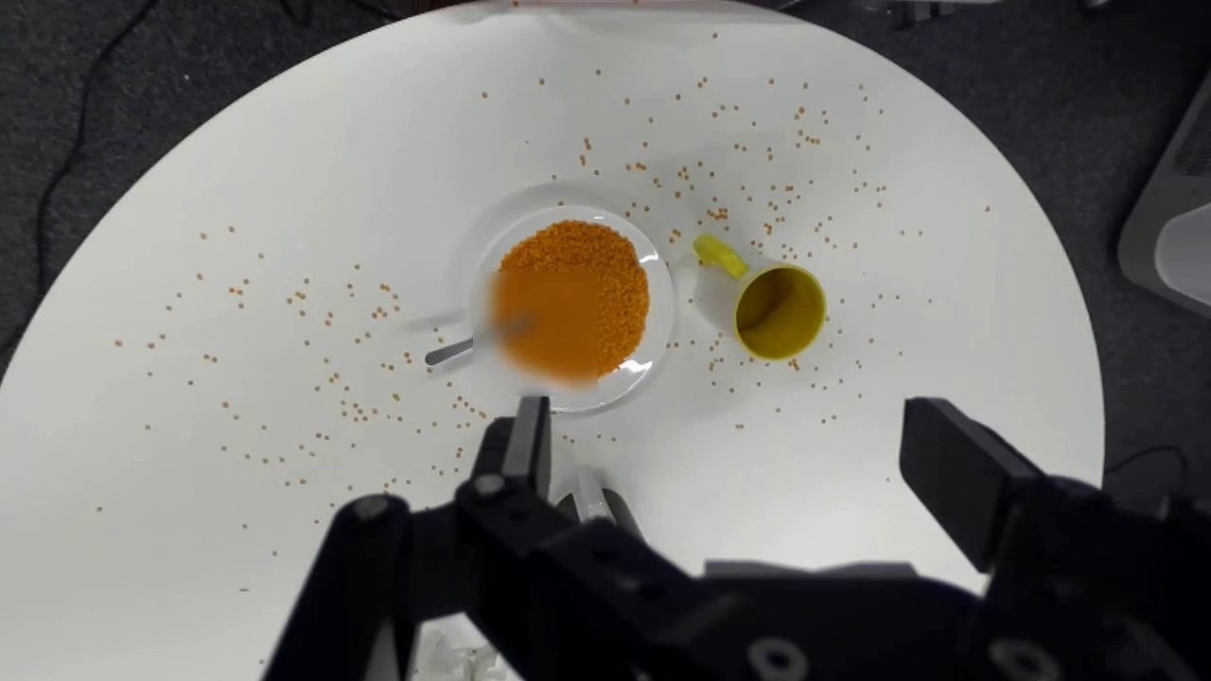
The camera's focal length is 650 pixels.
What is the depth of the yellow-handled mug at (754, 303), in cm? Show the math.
Actual size ≈ 11.5 cm
Edge pixels: (698, 282), (821, 328)
Apparent size = sqrt((821 - 698)^2 + (328 - 282)^2) = 131 px
Depth = focal length * actual size / apparent size = 650 * 11.5 / 131 = 57.1 cm
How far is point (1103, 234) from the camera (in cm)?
155.3
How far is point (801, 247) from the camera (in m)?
0.623
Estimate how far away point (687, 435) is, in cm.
65.1
